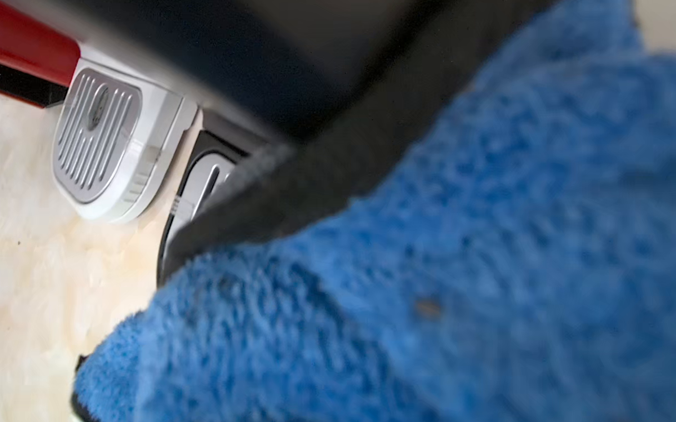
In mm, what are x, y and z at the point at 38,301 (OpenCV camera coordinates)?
(-226, 65, 253)

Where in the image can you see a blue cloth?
(496, 304)

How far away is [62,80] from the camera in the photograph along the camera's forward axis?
23.0 cm

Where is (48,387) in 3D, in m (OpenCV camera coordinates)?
(-0.194, 0.110, 0.232)

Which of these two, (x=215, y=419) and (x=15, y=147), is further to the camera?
(x=15, y=147)

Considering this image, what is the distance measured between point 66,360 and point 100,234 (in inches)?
3.06

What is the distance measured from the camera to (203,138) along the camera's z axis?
0.626 ft

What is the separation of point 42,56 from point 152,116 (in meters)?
0.114

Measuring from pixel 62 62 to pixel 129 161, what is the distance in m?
0.109

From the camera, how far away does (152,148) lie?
18.7cm

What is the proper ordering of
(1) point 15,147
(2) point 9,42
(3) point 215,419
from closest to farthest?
(3) point 215,419
(2) point 9,42
(1) point 15,147

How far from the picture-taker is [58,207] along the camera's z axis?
258mm

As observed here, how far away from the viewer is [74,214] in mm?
246

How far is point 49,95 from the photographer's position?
11.13 inches

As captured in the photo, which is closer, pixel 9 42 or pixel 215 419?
pixel 215 419

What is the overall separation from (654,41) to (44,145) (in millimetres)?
385

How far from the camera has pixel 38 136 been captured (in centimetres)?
29.5

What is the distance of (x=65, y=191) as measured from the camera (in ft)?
0.695
